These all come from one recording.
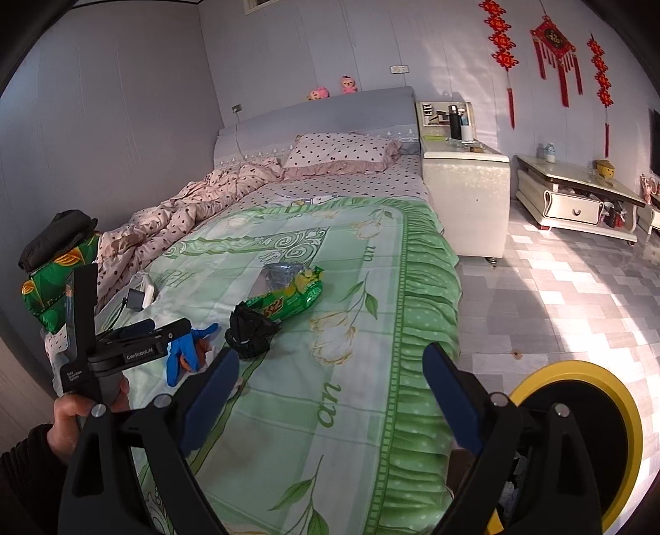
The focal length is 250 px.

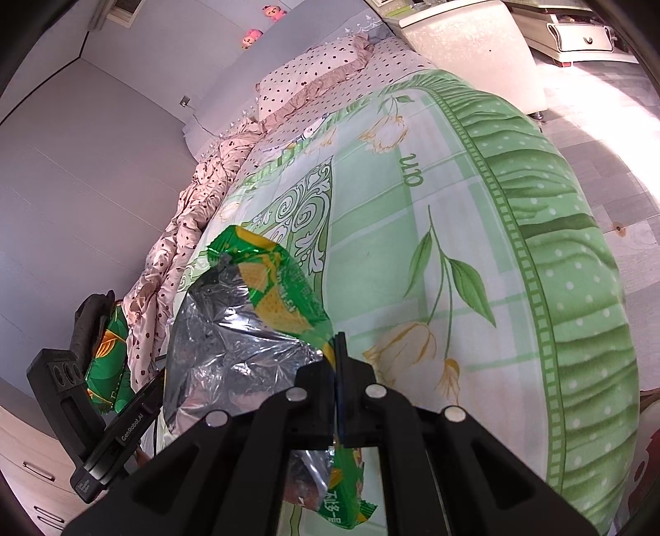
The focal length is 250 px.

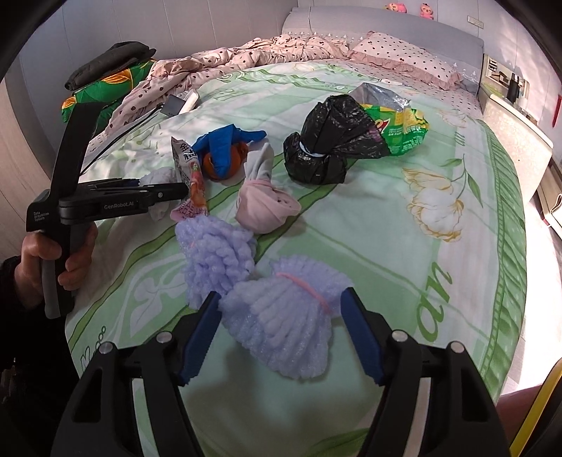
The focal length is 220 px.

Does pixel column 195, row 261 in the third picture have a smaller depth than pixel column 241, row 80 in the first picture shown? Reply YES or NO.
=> YES
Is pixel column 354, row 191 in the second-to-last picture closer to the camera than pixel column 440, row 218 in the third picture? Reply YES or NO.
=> NO
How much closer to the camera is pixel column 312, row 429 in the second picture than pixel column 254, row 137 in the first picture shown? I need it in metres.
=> 1.97 m
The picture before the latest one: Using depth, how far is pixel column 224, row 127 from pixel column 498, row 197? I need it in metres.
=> 2.17 m
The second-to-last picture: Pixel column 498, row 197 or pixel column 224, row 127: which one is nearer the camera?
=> pixel column 498, row 197
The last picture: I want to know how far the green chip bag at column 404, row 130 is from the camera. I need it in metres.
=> 0.21 m
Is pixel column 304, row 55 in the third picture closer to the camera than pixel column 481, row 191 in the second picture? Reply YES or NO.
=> NO
